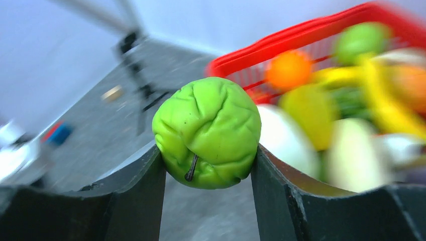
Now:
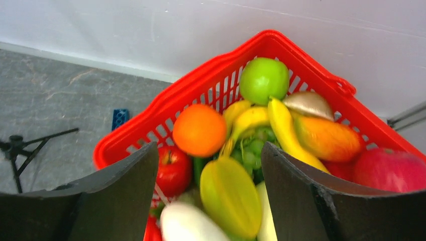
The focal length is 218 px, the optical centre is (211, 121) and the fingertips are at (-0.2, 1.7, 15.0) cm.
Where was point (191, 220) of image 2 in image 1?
[283, 119]
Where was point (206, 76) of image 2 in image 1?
[307, 30]
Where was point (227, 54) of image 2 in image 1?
[328, 17]
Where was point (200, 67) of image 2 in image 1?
[303, 23]
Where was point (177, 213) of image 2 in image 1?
[270, 110]
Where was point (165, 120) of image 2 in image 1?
[264, 60]
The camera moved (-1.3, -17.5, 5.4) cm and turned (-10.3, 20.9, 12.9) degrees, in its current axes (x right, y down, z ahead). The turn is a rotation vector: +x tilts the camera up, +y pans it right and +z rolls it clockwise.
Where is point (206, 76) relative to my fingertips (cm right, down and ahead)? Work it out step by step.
Same point in image 1: (307, 30)
Lens distortion: small
With the camera's turn undone = (307, 30) rotated by (10.3, -20.9, -12.9) degrees = (200, -23)
Shift in y = -23 - 76 = -99 px
Pixels from centre = -23 - 121 = -144 px
Depth = (focal length × move down - pixels from centre × move ahead) / shift = (218 × (-17.5) - (-144) × 5.4) / (-99) = (-3815 - (-777.6)) / (-99) = -3037.4 / (-99) = 30.7 cm
Right of the camera = (x - centre x) × depth / focal length = (206 - 211) × 30.7 / 218 = -0.7 cm
Down from the camera = (y - centre y) × depth / focal length = (76 - 121) × 30.7 / 218 = -6.3 cm
Offset = (right, down, depth) - fingertips = (-0.7, -6.3, 30.7) - (-0.2, 1.7, 15.0) = (-0.5, -8.0, 15.7) cm
Between the fingers? no
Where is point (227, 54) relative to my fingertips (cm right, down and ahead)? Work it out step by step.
Same point in image 1: (328, 17)
Lens distortion: small
With the camera's turn undone = (328, 17) rotated by (10.3, -20.9, -12.9) degrees = (217, -38)
Shift in y = -38 - 54 = -92 px
Pixels from centre = -38 - 121 = -159 px
Depth = (focal length × move down - pixels from centre × move ahead) / shift = (218 × (-17.5) - (-159) × 5.4) / (-92) = (-3815 - (-858.6)) / (-92) = -2956.4 / (-92) = 32.1 cm
Right of the camera = (x - centre x) × depth / focal length = (227 - 211) × 32.1 / 218 = 2.4 cm
Down from the camera = (y - centre y) × depth / focal length = (54 - 121) × 32.1 / 218 = -9.9 cm
Offset = (right, down, depth) - fingertips = (2.4, -9.9, 32.1) - (-0.2, 1.7, 15.0) = (2.6, -11.6, 17.1) cm
Between the fingers? no
